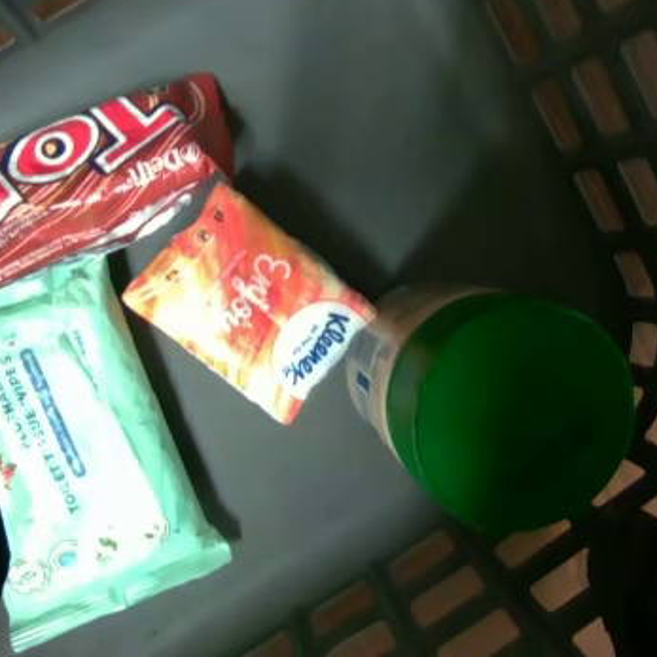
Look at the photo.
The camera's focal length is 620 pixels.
- Which should be considered farther from the gripper's fingertips, the green-lidded bottle or the teal packet?
- the teal packet
- quick one: does the green-lidded bottle move right or left to get to the red snack bag at (72, 190)?
- left
- Gripper should close in on the red snack bag at (72, 190). Down or up in the image?
- up
- Would moving the gripper ahead by 20 cm leave its fingertips short of the red snack bag at (72, 190)?
- no
